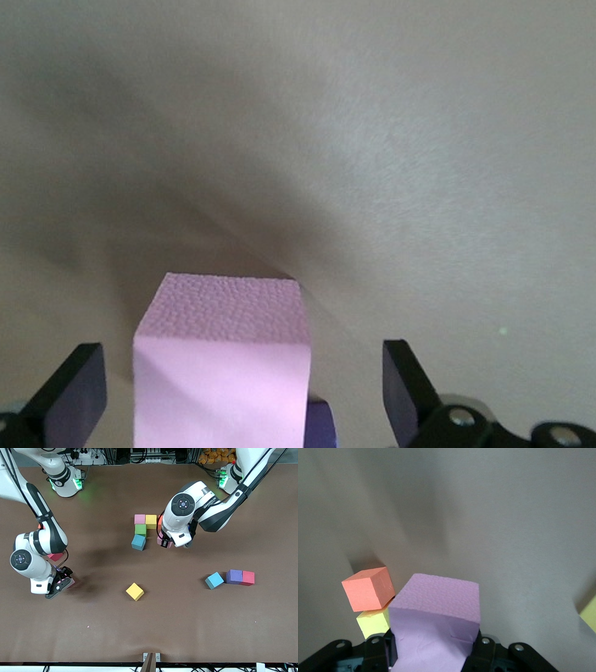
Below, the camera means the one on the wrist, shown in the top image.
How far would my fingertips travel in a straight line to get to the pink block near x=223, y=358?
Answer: 8 millimetres
